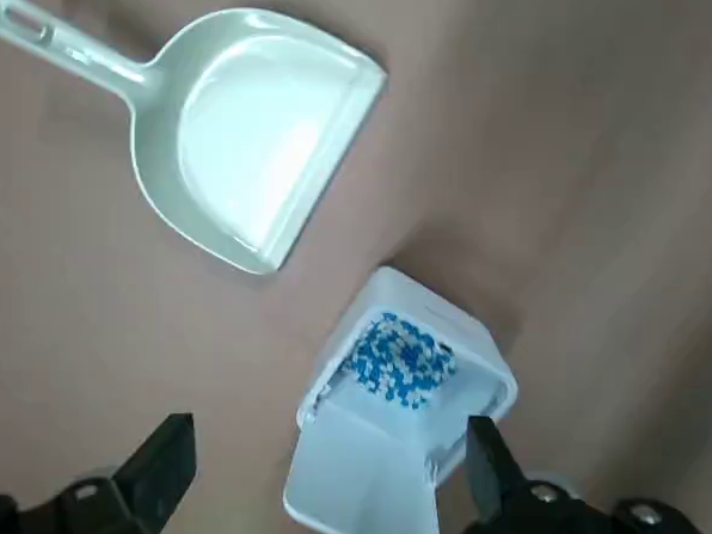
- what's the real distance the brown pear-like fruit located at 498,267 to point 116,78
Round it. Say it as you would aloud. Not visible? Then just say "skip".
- skip
- Where in the image can you see the pale cream plastic dustpan? Not visible? Then just say "skip".
- 256,134
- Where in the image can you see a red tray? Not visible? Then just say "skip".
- skip
- Locate the small light-grey trash can with one point. Not visible? Then just say "skip".
- 398,415
